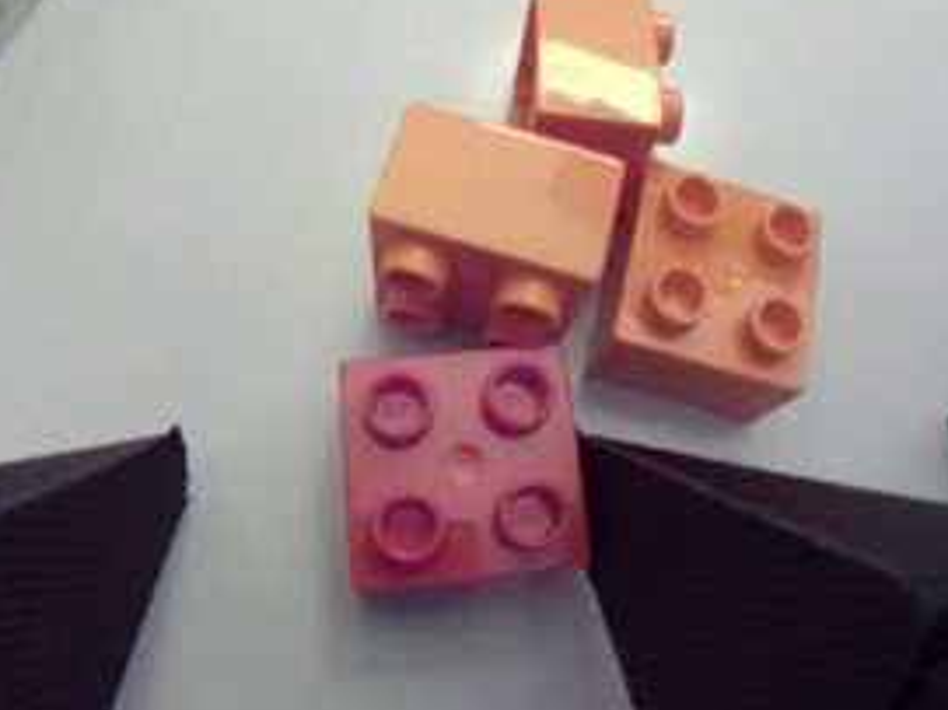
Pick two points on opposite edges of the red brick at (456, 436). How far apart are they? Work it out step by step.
Physical size ~ 3.0 cm
Endpoints: (448, 355), (471, 581)
Apparent size = sqrt((471 - 448)**2 + (581 - 355)**2) = 227 px
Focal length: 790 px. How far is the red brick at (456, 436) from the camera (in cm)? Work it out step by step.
Depth = focal length * physical size / apparent size = 790 * 3.0 / 227 = 10.4 cm
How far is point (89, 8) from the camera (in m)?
0.16
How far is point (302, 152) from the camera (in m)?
0.14
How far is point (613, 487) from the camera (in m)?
0.09
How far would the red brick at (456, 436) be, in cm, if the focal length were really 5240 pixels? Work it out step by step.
Depth = focal length * physical size / apparent size = 5240 * 3.0 / 227 = 69.3 cm
